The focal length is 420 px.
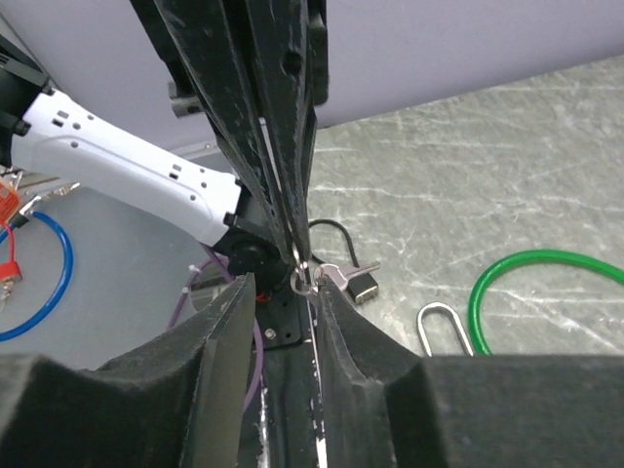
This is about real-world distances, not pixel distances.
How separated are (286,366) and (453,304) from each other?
20.2 cm

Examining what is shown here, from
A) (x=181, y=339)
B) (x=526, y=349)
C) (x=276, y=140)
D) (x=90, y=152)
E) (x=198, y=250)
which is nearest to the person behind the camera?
(x=181, y=339)

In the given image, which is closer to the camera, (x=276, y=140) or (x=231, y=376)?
(x=231, y=376)

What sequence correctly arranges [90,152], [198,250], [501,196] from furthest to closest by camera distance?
[198,250], [501,196], [90,152]

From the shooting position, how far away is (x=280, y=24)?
5.60 inches

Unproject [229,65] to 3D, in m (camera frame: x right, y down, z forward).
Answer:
(-0.029, -0.059, 0.147)

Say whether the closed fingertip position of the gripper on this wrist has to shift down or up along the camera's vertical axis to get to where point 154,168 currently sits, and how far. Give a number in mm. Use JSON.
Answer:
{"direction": "up", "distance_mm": 78}

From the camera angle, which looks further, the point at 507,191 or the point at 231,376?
the point at 507,191

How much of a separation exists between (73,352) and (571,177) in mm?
680

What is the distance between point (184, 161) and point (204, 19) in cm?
28.3

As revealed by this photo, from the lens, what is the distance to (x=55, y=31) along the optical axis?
0.548 m

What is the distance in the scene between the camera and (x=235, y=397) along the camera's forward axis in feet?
0.352

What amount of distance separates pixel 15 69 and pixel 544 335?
0.554 m

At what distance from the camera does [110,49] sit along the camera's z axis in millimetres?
576

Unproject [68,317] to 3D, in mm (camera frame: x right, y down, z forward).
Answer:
(-332, 114, 565)

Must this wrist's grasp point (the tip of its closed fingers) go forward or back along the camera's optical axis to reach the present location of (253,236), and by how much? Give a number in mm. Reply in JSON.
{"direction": "forward", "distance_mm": 266}

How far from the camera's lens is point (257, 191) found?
17.3cm

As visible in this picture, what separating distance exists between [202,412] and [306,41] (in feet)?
0.446

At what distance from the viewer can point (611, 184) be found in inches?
21.04

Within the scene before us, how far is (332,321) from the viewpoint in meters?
0.100

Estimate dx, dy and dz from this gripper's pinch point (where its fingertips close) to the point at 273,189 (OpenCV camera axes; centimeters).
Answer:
(-0.6, -3.6, 2.0)

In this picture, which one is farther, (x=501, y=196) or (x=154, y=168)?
(x=501, y=196)

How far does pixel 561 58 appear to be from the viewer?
27.11 inches

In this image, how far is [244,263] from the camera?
1.452 feet

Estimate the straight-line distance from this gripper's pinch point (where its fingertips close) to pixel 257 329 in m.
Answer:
0.363

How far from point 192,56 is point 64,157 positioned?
0.893 ft

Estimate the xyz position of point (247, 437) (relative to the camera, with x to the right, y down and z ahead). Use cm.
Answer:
(-6.8, 21.1, 43.7)
